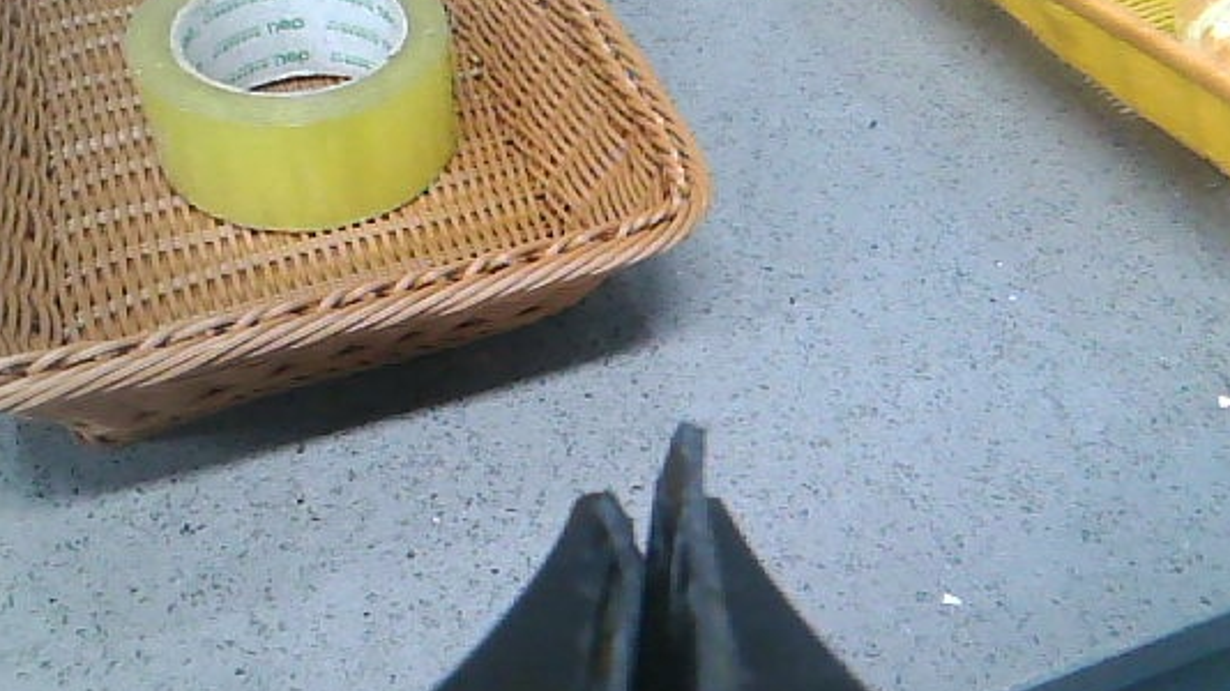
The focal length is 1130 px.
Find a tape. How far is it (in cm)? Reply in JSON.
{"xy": [323, 157], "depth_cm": 38.2}
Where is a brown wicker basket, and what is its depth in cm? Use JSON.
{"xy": [97, 307], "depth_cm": 38.0}
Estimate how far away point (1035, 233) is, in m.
0.450
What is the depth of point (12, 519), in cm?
33.9
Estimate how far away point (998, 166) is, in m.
0.476
